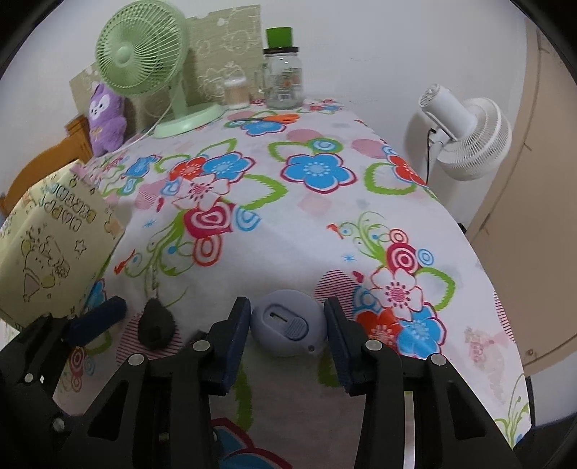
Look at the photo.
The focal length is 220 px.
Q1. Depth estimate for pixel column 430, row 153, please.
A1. 19.1 inches

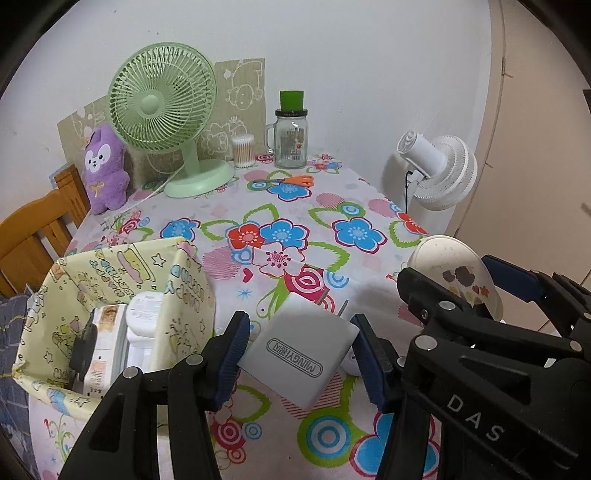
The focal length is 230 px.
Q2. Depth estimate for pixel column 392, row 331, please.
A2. 8.6 inches

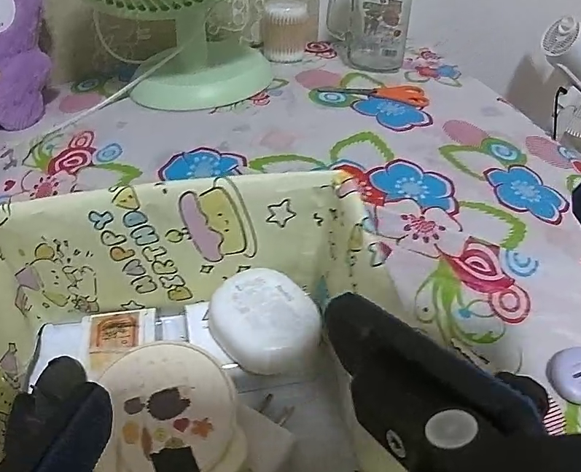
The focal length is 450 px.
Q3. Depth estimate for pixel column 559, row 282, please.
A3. 11.4 inches

